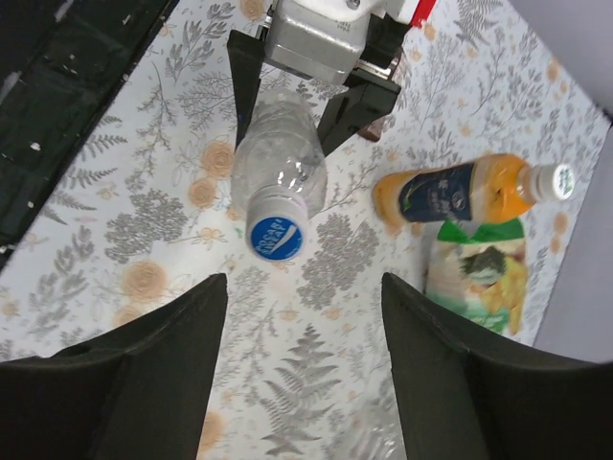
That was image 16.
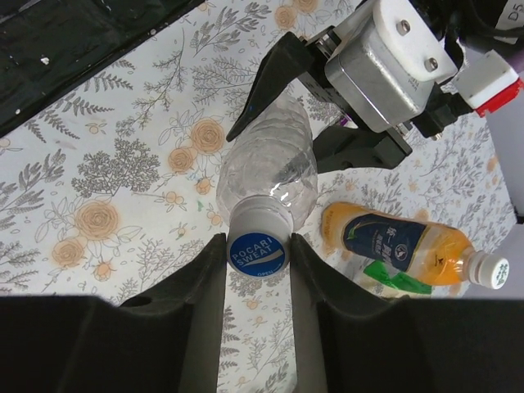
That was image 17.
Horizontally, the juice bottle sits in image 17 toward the right.
